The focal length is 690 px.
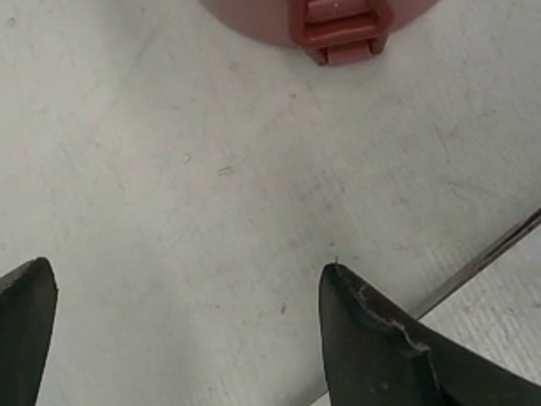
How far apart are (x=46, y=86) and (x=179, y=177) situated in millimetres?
87

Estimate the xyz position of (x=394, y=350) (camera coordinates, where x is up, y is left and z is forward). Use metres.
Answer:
(-0.021, -0.017, 0.097)

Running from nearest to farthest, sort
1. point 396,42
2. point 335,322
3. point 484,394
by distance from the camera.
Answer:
point 484,394 → point 335,322 → point 396,42

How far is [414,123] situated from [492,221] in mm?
52

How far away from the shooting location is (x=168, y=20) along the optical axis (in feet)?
1.08

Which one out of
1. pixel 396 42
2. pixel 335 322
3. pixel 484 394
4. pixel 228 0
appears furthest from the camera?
pixel 396 42

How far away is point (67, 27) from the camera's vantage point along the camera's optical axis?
33.9 centimetres

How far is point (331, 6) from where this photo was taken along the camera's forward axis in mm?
244

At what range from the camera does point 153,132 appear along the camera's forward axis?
1.047ft

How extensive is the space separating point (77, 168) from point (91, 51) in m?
0.06

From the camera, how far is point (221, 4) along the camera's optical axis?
0.946 feet

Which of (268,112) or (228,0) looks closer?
(228,0)

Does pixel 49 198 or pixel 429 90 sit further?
pixel 49 198

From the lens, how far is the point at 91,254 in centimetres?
31.4

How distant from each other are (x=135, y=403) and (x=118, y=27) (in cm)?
17.9

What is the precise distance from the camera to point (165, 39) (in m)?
0.33

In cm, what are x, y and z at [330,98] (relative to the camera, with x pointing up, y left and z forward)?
(4.6, -2.6, 30.5)

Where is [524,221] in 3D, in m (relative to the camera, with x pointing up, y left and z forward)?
(-0.007, -0.100, 0.281)

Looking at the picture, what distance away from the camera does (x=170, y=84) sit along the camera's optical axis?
0.32 m

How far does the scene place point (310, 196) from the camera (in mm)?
299

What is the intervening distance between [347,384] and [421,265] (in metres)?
0.17

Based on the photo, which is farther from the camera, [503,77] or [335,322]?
[503,77]

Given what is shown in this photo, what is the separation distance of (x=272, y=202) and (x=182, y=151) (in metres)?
0.05
